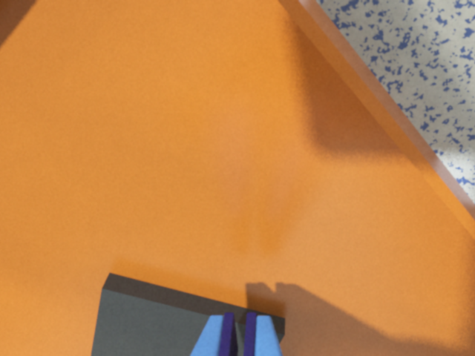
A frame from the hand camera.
Q: Would the point at column 136, row 75 remain out ahead of the end effector after it moves 0.3in forward? (Y/N)
A: Y
Q: Would the tile at pixel column 159, row 320 remain out ahead of the end effector after it moves 1in forward? (Y/N)
A: N
Q: Would the tray at pixel column 217, row 185 remain out ahead of the end effector after it moves 1.5in forward? (Y/N)
A: N
Q: Would the point at column 4, row 169 remain out ahead of the end effector after it moves 1.7in forward? (Y/N)
A: N
Q: Which way must you shift to be aligned with the tile at pixel column 159, row 320: left or right? Reply in plain English.
A: That's left.
Q: Can you confirm the jaws are lined up with the tray at pixel column 217, row 185 to within 0.51in? (Y/N)
A: N
Q: The point at column 4, row 169 - right of the hand or not? (Y/N)
A: N
